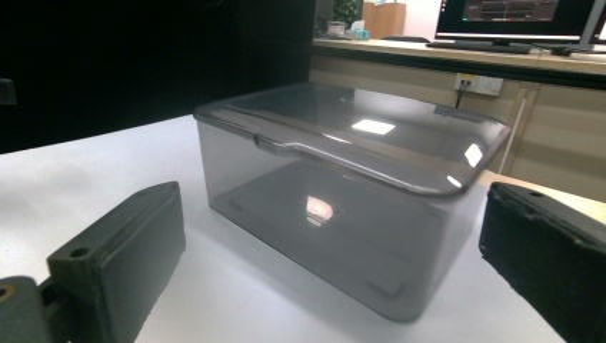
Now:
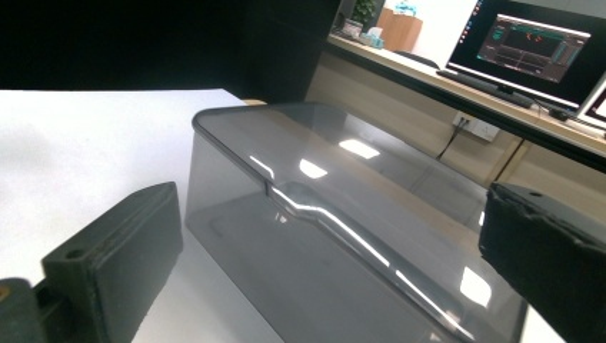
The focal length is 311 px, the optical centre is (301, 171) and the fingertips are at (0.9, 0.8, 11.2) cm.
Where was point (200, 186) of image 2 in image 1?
[216, 173]
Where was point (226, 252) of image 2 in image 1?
[248, 217]
